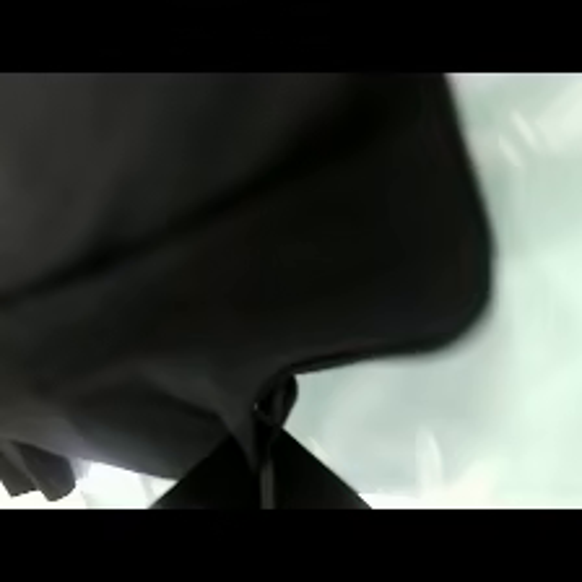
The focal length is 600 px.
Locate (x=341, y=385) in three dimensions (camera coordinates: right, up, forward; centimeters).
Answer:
(4.0, -2.8, 26.9)

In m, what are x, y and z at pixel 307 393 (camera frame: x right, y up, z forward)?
(0.027, -0.034, 0.286)

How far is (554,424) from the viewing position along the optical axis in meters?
0.20

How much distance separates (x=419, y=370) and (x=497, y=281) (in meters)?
0.05

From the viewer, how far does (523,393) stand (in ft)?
0.68

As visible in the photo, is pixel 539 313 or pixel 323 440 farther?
pixel 323 440

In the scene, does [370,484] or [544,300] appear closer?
[544,300]

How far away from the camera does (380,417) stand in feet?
0.85

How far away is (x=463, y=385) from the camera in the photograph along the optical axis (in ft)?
0.74

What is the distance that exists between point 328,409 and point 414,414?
0.151 ft

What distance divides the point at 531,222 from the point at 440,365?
0.07 m

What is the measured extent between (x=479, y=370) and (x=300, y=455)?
0.09m

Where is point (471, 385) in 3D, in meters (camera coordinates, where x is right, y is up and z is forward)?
(0.082, -0.023, 0.222)

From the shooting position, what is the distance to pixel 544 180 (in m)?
0.18

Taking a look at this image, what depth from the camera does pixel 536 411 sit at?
0.21 m

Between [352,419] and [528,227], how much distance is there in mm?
120

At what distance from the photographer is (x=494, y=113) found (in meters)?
0.18

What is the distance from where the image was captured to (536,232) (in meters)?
0.18

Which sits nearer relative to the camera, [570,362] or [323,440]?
[570,362]

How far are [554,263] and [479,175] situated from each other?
3.7 centimetres

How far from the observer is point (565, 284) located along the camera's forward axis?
18.5 centimetres
